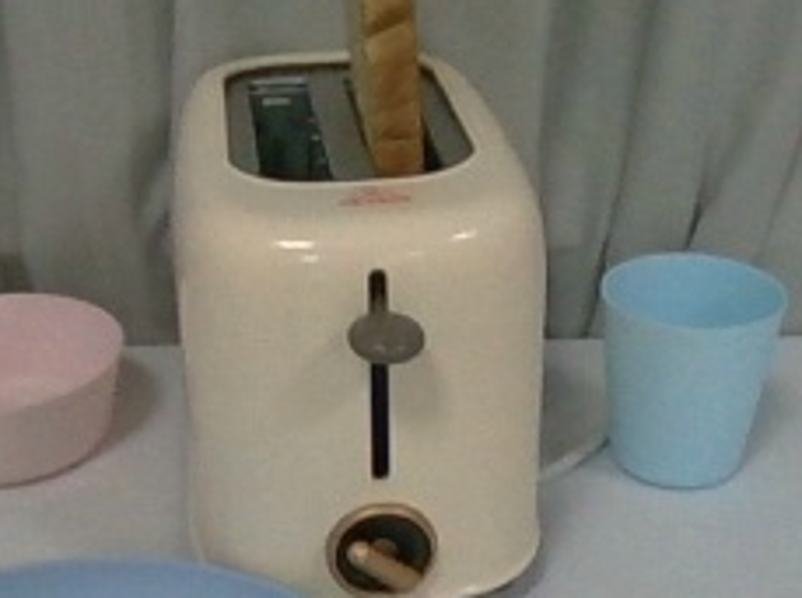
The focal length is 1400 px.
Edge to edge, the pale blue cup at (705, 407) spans 6.5 centimeters.
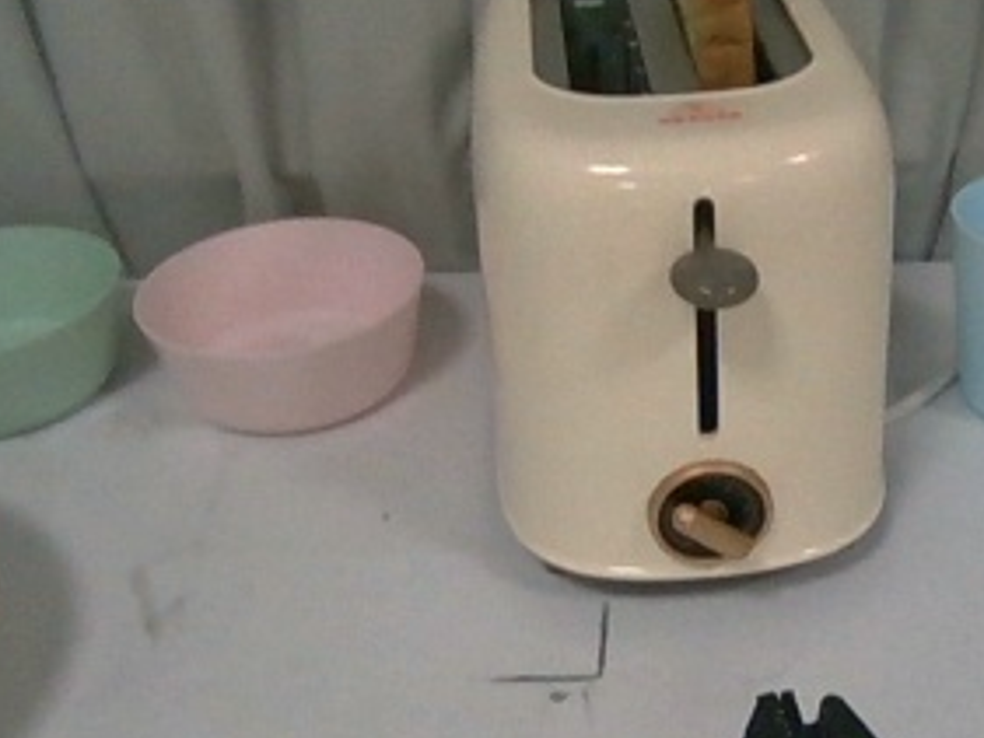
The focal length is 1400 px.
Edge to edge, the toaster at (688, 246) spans 12.3 centimeters.
